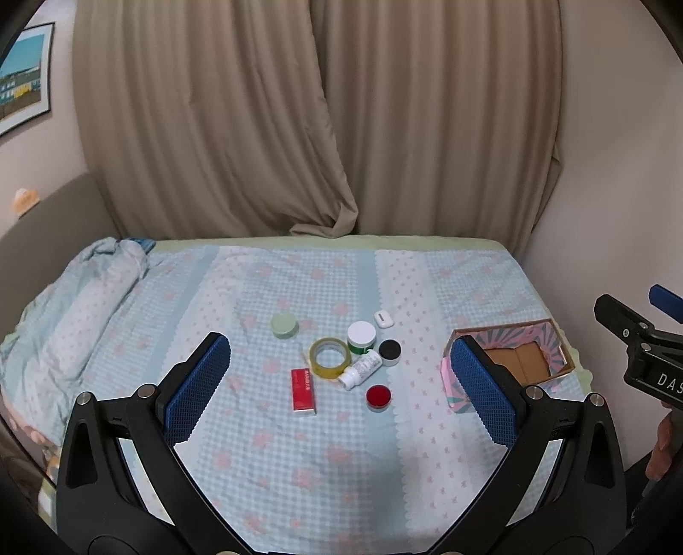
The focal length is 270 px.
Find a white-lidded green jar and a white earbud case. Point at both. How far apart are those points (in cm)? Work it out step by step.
White-lidded green jar: pixel (362, 336), depth ~ 67.2 cm
White earbud case: pixel (383, 318), depth ~ 78.6 cm
Gap across the image ~ 7.8 cm
Depth gap = 78.6 - 67.2 = 11.4 cm
Distance = sqrt(gap across the image**2 + depth gap**2) = sqrt(7.8**2 + 11.4**2) = 13.8 cm
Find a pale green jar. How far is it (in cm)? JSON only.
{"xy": [285, 325], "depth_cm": 74.1}
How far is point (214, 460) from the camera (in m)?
0.423
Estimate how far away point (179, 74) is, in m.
0.606
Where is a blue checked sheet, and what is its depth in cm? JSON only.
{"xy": [299, 461], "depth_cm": 45.0}
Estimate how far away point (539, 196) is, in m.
0.864
